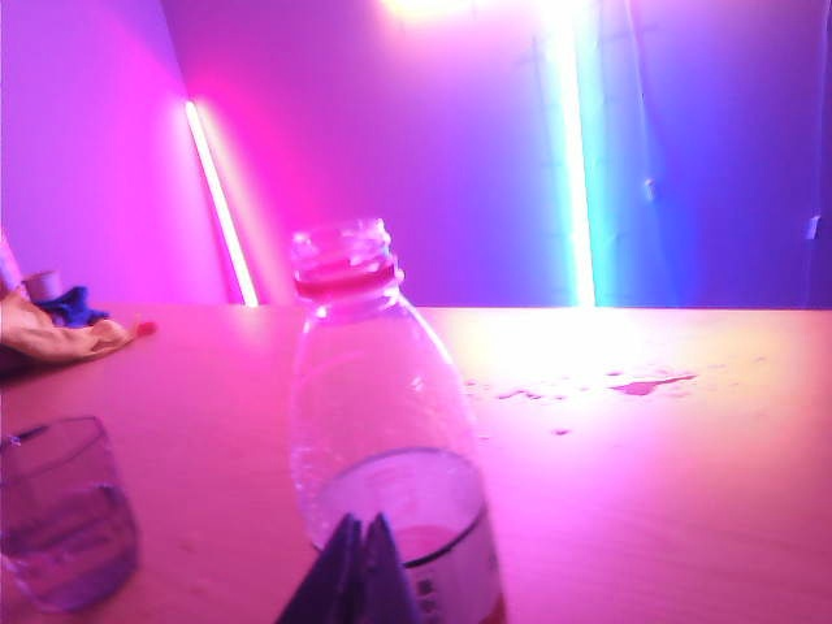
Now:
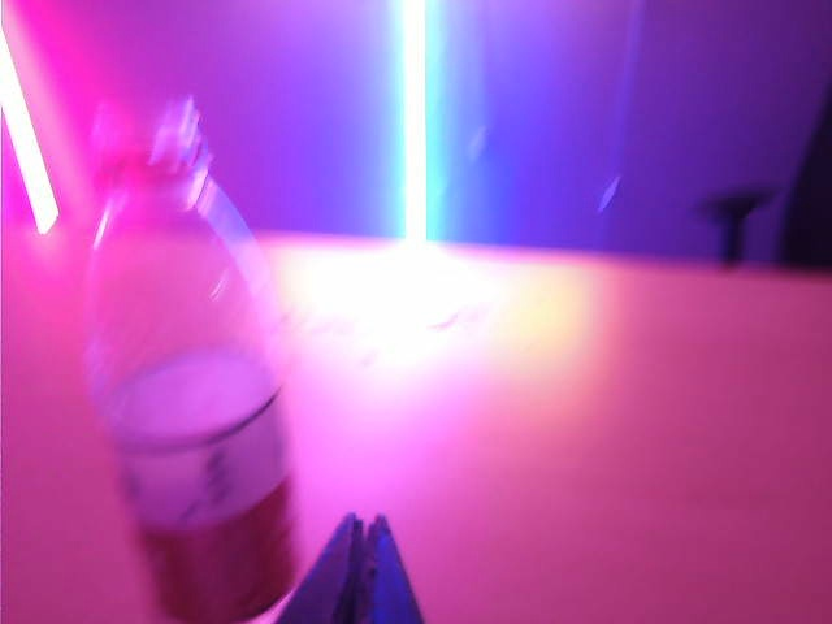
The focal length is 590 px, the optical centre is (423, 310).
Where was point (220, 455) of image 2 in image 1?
[430, 581]
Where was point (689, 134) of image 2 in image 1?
out of view
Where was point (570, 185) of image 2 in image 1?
[760, 224]
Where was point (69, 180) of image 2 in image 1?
[263, 264]
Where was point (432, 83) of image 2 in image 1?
[592, 137]
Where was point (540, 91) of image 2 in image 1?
[715, 128]
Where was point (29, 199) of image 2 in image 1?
[232, 284]
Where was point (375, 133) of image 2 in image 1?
[535, 193]
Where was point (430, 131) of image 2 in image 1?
[594, 184]
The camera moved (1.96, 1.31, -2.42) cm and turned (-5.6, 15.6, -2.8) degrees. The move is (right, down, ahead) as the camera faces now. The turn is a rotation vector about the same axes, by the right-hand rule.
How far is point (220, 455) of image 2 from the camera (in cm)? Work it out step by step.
Same point in image 1: (430, 581)
Lens distortion: small
With the camera's turn undone = (430, 581) rotated by (5.6, -15.6, 2.8) degrees = (257, 518)
Parallax in y = 518 - 455 = 63 px
Pixels from centre = 518 - 310 = 208 px
Depth = (focal length · move down - pixels from centre · move ahead) / parallax = (590 · 1.31 - 208 · (-2.42)) / 63 = (772.9 - (-503.36)) / 63 = 1276.26 / 63 = 20.3 cm
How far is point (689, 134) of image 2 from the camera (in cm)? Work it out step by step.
Same point in image 1: out of view, so can't triangulate
Depth by eye ≈ 165.1 cm
